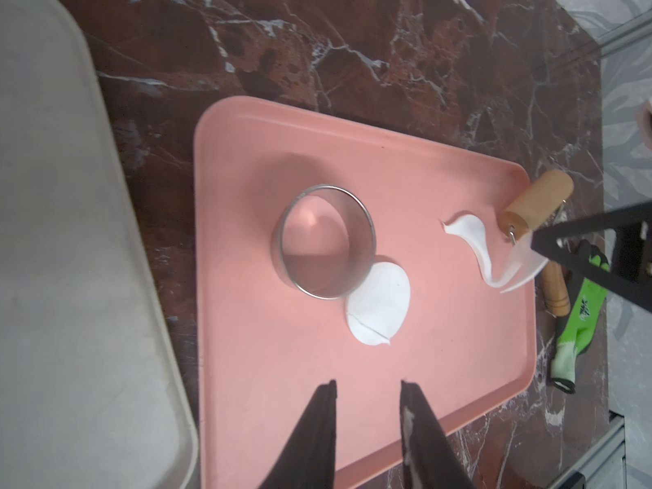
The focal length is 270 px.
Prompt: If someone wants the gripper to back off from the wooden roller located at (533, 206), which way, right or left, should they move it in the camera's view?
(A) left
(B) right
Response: (A) left

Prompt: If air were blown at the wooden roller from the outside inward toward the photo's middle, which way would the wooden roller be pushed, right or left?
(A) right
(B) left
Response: (B) left

